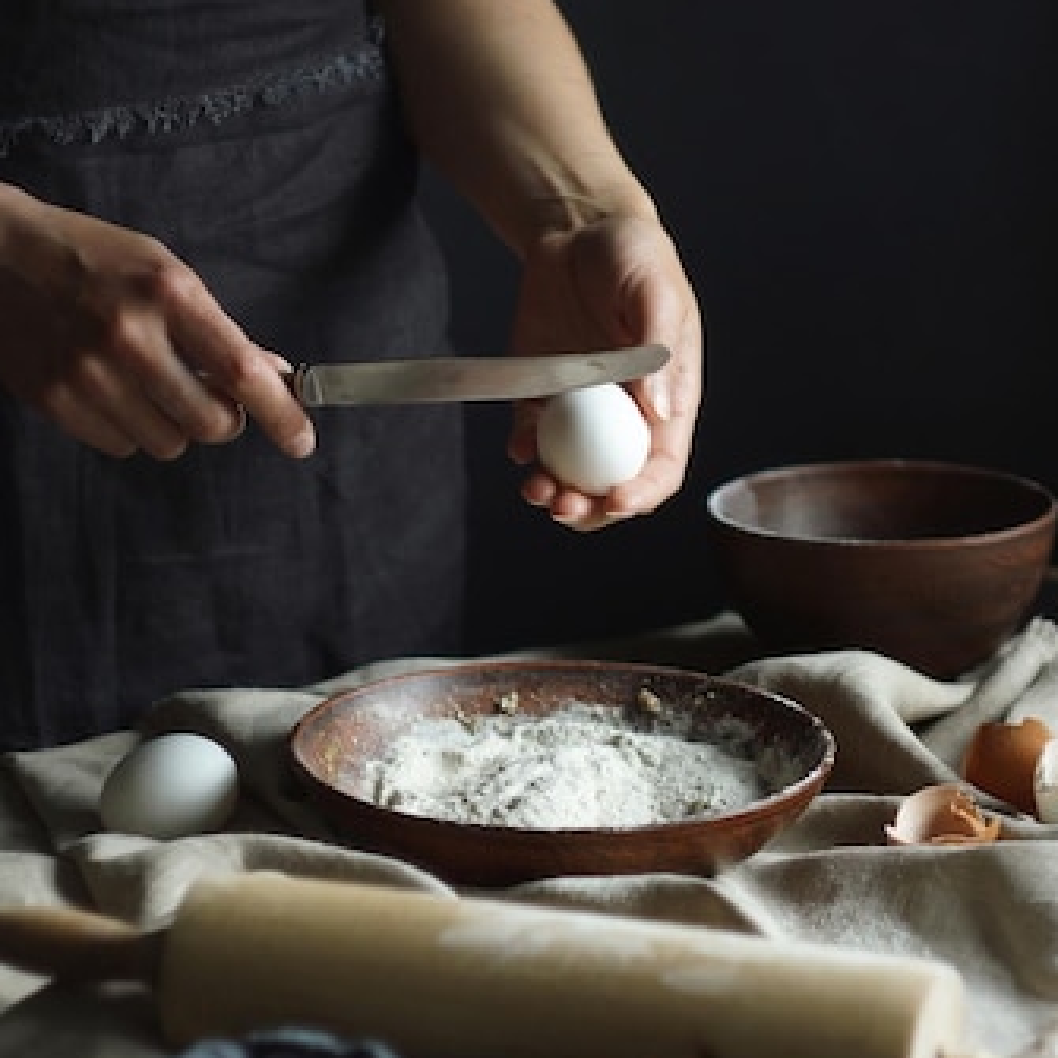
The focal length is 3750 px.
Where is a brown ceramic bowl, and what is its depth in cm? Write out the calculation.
Location: (529, 699)
Endpoints: (295, 762), (832, 762)
Span in the image = 832 - 295 = 537 px
Physical span ≈ 21.5 cm
Distance from the camera = focal length · physical span / span in the image = 3750 · 21.5 / 537 = 150.1 cm
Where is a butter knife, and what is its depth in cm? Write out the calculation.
Location: (465, 377)
Endpoints: (288, 386), (667, 361)
Span in the image = √((667 - 288)² + (386 - 361)²) = 380 px
Physical span ≈ 15.1 cm
Distance from the camera = focal length · physical span / span in the image = 3750 · 15.1 / 380 = 149.0 cm
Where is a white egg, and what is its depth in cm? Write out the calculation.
Location: (172, 787)
Endpoints: (102, 806), (235, 769)
Span in the image = √((235 - 102)² + (806 - 769)²) = 138 px
Physical span ≈ 5.5 cm
Distance from the camera = focal length · physical span / span in the image = 3750 · 5.5 / 138 = 149.5 cm
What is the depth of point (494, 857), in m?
1.391
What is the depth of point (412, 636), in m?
1.867
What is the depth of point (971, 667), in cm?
169.1
